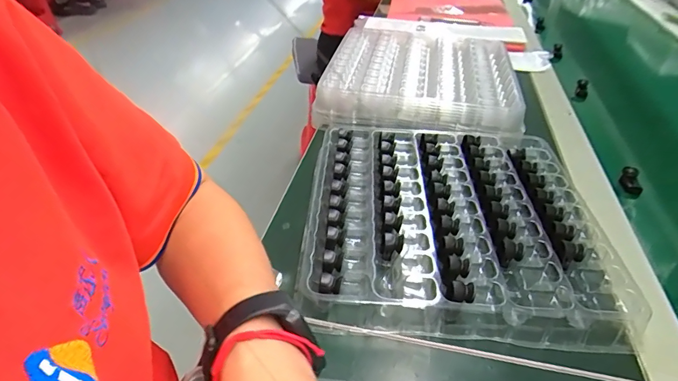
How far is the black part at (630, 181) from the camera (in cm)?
46.7
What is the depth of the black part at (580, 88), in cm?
66.5
